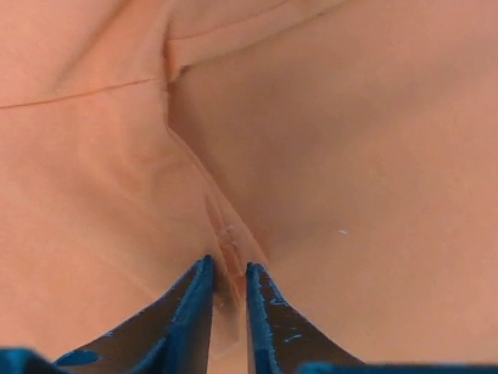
(1) By how much should the gripper move forward to bring its tips level with the orange cloth located at x=380, y=110? Measure in inches. Answer in JSON.
Solution: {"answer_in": 2.1}
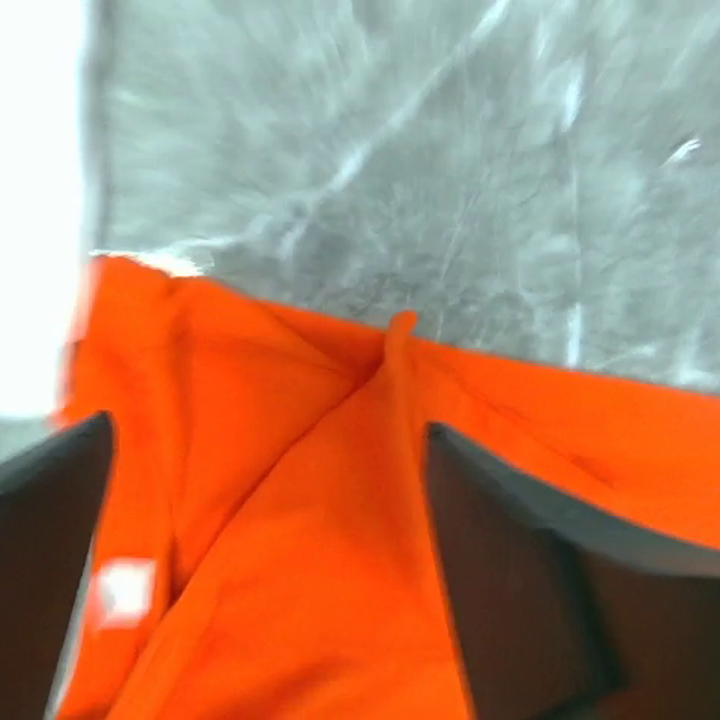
(2) By how much should the gripper move forward to bring its tips level with the orange cloth located at x=270, y=420? Measure in inches. Answer in JSON.
Solution: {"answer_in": 2.6}
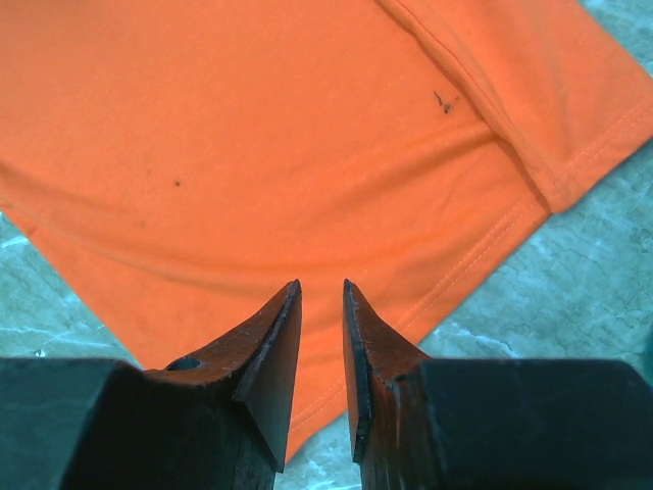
(3) By how much should the gripper move forward to bring its tips level with the orange cloth located at x=205, y=153? Measure in inches. Answer in JSON.
Solution: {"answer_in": 5.2}
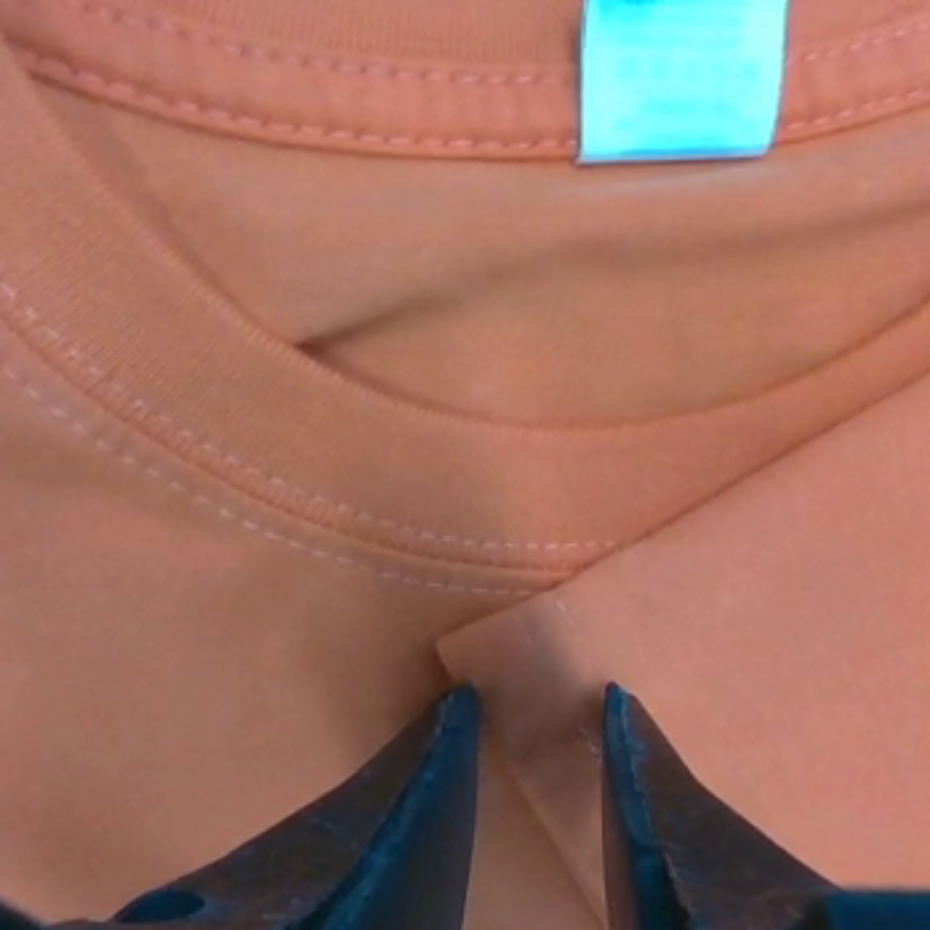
(4) By how much should the gripper move forward to bring its tips level with the orange cloth located at x=198, y=385? Measure in inches. Answer in JSON.
Solution: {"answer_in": 0.7}
